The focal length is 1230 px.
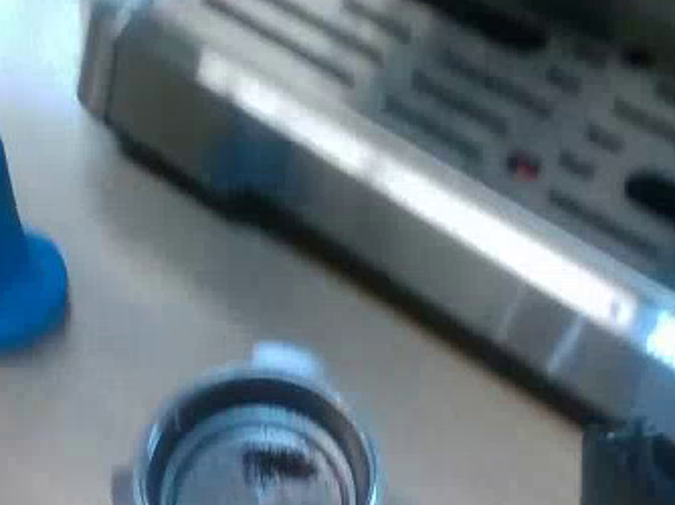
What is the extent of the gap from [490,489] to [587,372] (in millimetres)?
46

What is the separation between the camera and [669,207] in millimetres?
374

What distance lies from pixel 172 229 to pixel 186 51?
0.063 m

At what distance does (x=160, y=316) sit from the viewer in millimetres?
405

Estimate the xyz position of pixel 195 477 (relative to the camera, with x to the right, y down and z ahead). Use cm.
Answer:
(-3.6, 5.7, 31.1)

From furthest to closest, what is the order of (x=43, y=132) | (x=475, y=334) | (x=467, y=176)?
(x=43, y=132) > (x=475, y=334) > (x=467, y=176)

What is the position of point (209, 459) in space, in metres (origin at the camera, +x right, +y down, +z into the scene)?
(-0.033, 0.053, 0.314)

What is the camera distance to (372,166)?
0.382 meters

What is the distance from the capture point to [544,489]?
37.3cm

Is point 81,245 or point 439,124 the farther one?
point 81,245

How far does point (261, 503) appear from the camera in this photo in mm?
309

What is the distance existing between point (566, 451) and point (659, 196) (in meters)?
0.082

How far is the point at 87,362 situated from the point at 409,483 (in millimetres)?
108

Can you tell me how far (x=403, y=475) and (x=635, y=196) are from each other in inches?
4.25

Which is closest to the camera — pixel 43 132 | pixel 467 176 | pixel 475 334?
pixel 467 176

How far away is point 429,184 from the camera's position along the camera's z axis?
0.376 metres

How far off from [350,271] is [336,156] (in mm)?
54

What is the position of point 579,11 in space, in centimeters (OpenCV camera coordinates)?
(8.3, -8.3, 43.6)

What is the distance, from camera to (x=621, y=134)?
39.3 centimetres

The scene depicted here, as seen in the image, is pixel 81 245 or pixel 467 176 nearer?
pixel 467 176

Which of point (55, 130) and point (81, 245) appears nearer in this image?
point (81, 245)

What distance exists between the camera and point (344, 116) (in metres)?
0.391

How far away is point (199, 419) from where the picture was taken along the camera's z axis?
0.313 meters
